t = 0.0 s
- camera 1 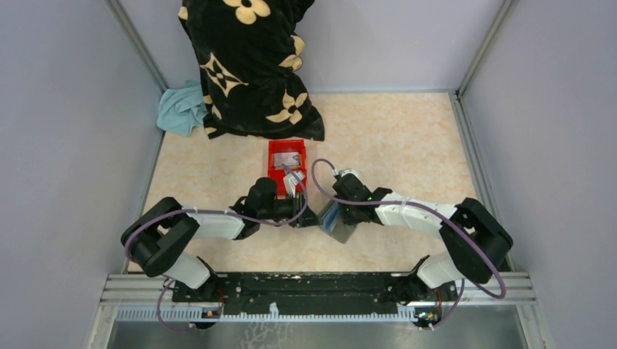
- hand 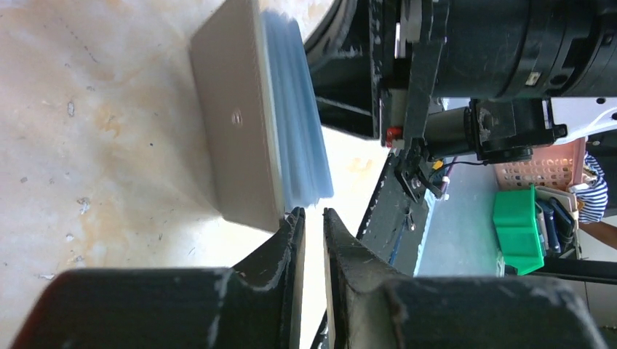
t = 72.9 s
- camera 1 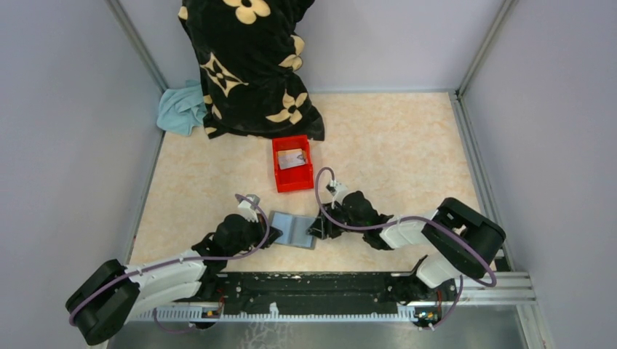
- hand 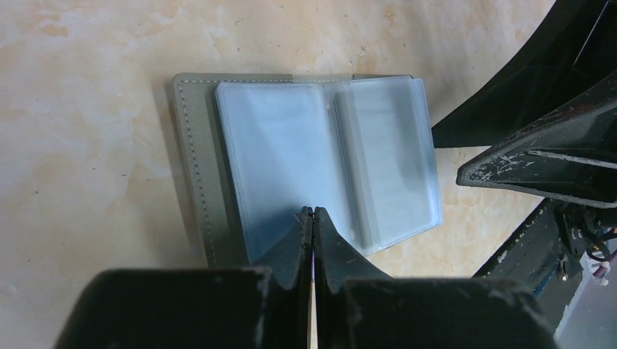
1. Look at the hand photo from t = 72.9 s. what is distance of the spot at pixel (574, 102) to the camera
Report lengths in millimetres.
approx. 146mm
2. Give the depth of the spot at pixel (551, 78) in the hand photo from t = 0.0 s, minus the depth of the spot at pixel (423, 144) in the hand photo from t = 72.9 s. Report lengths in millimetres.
-58mm
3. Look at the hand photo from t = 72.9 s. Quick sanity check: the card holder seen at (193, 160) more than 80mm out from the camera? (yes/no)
yes
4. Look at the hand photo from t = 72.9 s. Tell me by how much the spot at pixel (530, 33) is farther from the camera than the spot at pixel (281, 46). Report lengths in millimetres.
approx. 181mm
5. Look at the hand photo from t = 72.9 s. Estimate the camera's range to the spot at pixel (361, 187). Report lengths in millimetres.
approx. 169mm
